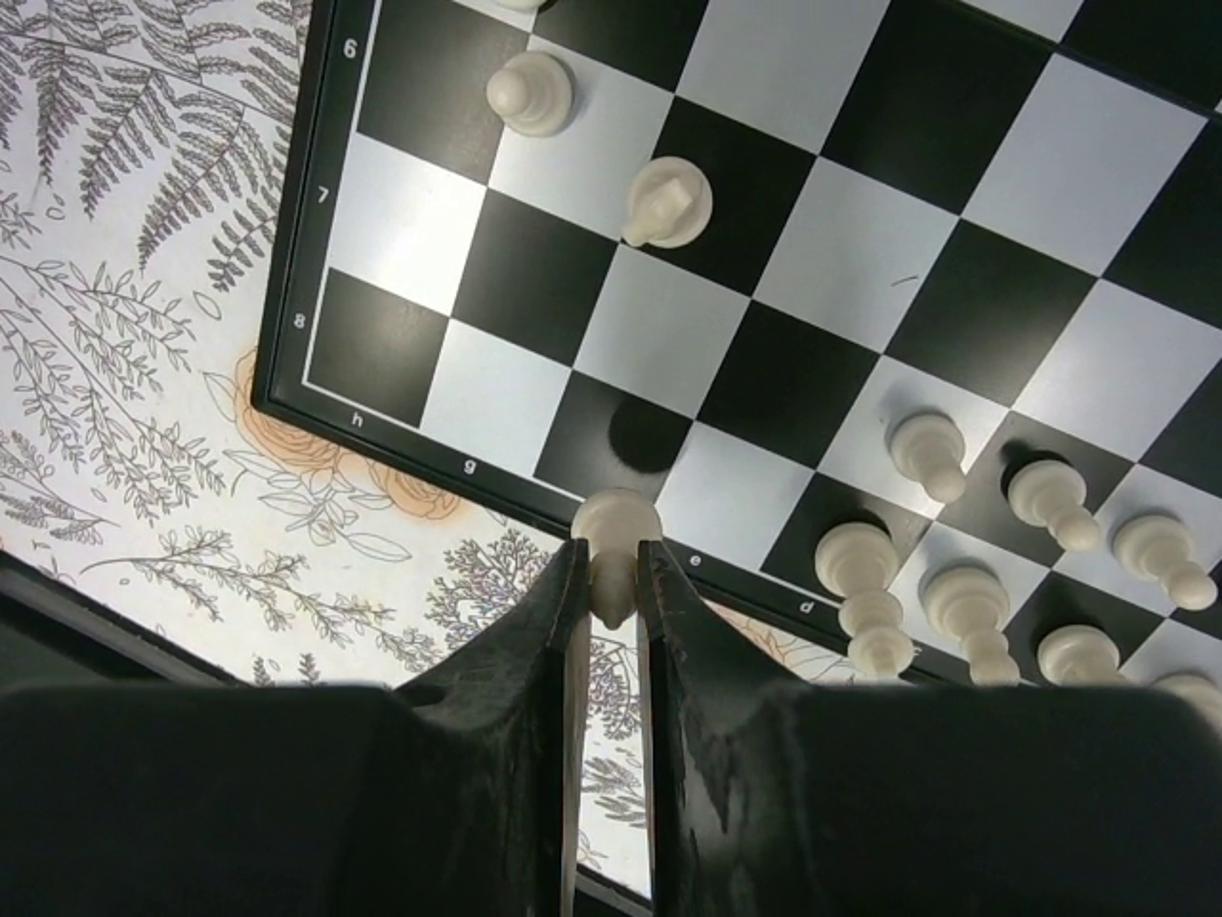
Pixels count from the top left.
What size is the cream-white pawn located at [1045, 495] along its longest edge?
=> 0.8 inches
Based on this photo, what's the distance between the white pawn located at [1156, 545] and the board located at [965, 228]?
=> 3.3 inches
